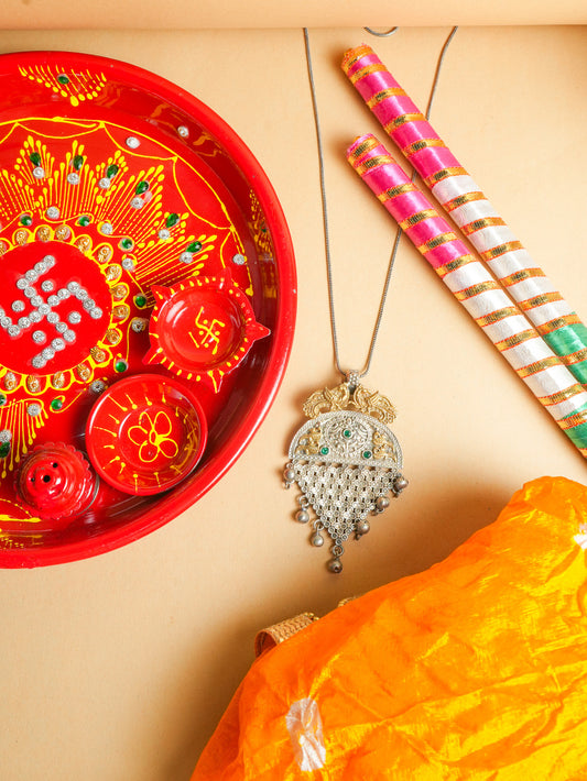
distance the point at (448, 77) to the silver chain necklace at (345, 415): 18.7 cm
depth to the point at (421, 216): 45.5 cm
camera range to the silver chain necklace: 45.2 cm
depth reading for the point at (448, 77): 47.5 cm
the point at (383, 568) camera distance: 45.7 cm
